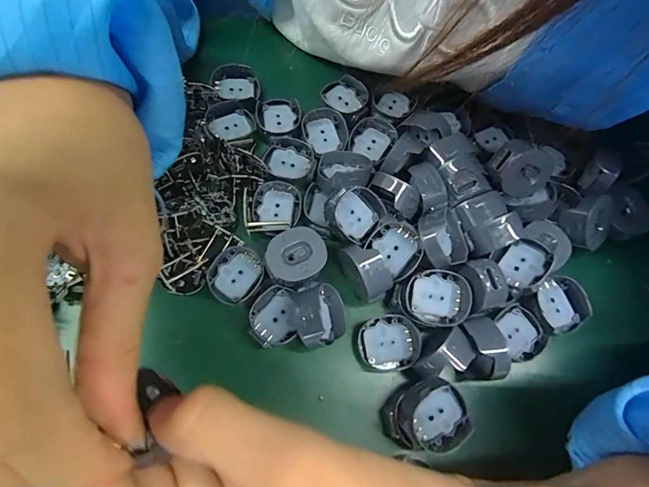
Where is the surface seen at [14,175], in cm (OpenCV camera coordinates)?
(-6.1, -1.3, 7.2)

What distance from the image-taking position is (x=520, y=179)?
0.199 meters

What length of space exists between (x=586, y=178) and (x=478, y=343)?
117 millimetres

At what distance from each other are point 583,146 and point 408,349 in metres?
0.151

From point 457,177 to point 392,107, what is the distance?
63 millimetres

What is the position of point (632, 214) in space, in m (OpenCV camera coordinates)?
(0.160, -0.015, 0.214)

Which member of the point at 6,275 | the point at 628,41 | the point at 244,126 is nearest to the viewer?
the point at 6,275

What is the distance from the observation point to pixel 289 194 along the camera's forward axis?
0.202 m

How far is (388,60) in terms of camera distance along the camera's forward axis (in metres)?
0.199

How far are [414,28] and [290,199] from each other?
98mm

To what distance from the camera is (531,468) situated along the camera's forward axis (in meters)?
0.180

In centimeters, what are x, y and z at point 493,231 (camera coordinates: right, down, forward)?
(8.0, -0.6, 19.2)

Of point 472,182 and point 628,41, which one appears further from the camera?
point 472,182

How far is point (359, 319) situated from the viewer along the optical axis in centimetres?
19.4

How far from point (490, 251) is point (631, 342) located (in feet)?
0.282

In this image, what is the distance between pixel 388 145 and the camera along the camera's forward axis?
222 millimetres

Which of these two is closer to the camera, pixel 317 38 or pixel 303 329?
pixel 303 329

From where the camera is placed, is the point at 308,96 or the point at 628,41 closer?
the point at 628,41

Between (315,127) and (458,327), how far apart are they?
0.423ft

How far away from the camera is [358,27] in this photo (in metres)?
0.201

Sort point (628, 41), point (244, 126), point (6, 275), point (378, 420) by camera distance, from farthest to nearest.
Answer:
point (244, 126) > point (378, 420) > point (628, 41) > point (6, 275)

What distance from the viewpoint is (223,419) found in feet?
0.298

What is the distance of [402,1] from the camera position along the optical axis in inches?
7.15
